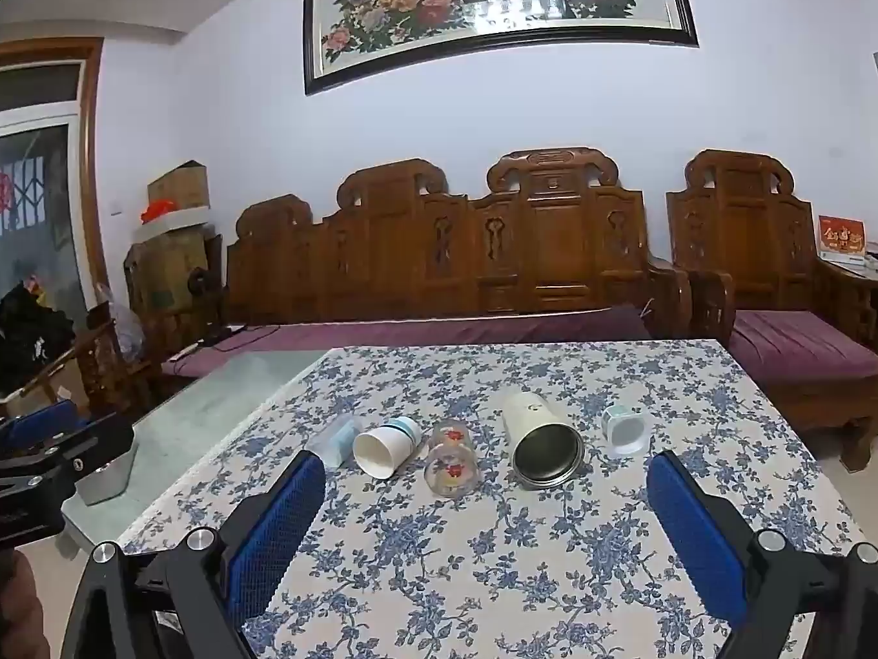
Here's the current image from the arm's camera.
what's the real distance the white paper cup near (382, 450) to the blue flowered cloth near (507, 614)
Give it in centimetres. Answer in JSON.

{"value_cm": 27}

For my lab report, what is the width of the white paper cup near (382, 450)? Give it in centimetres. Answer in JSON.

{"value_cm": 6}

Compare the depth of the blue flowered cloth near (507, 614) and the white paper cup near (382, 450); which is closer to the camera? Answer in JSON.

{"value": "blue flowered cloth"}

